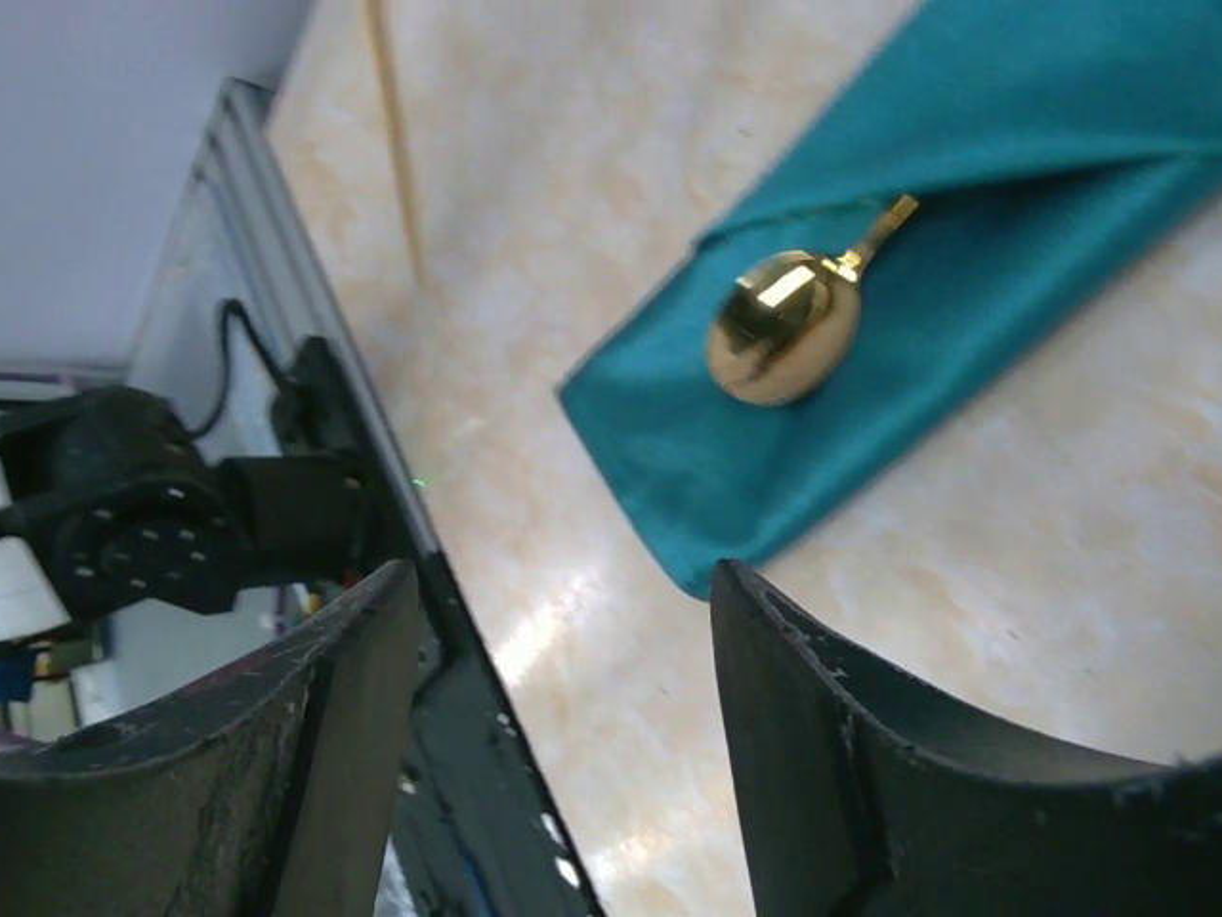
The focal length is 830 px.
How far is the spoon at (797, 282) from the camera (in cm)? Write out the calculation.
Physical span ≈ 3.1 cm
Endpoints: (761, 263), (858, 316)
Apparent span = √((858 - 761)² + (316 - 263)²) = 111 px
Distance from the camera = focal length × physical span / apparent span = 830 × 3.1 / 111 = 23.2 cm
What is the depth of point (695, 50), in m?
0.270
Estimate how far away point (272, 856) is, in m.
0.076
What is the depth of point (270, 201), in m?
0.491
